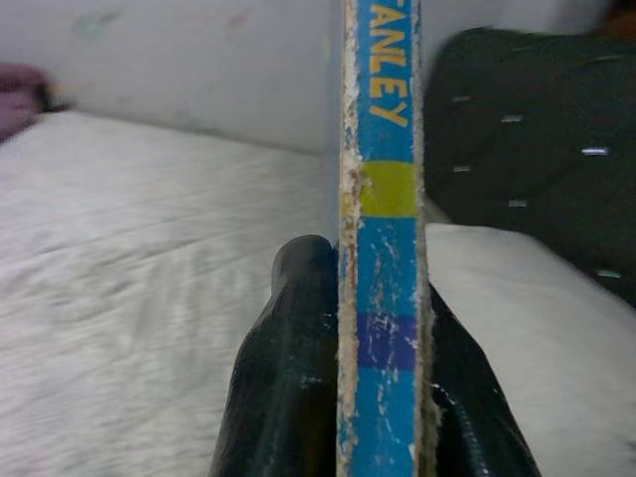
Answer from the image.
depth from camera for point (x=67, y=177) roughly 36.7 in
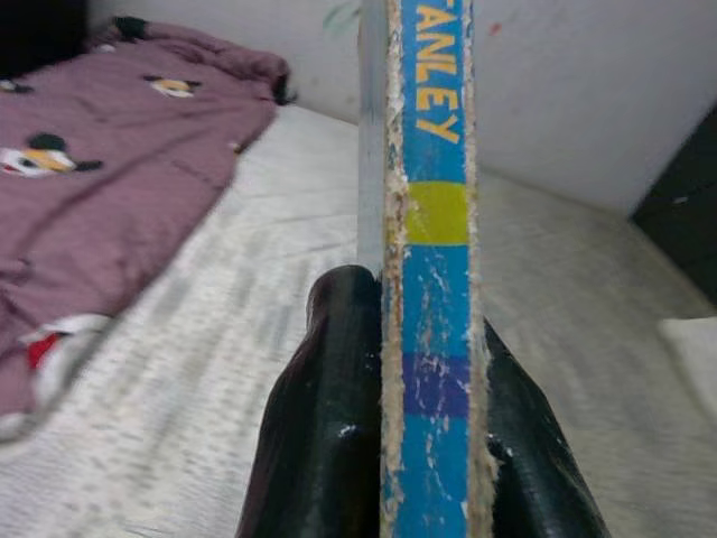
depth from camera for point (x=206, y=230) roughly 29.0 in
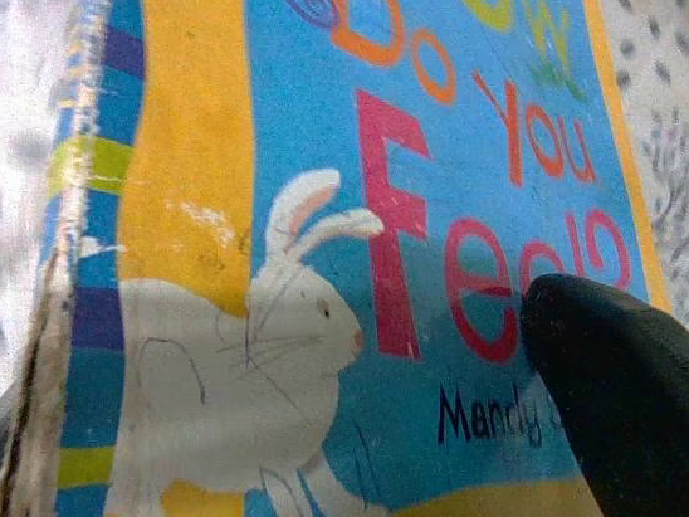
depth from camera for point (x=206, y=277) roughly 2.7 in
